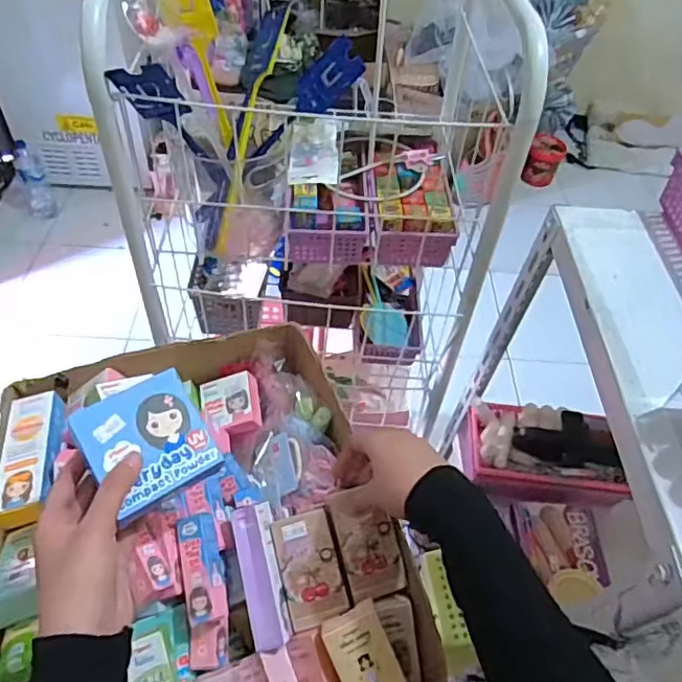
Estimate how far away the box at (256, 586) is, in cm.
50.2
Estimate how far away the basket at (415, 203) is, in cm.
87.8
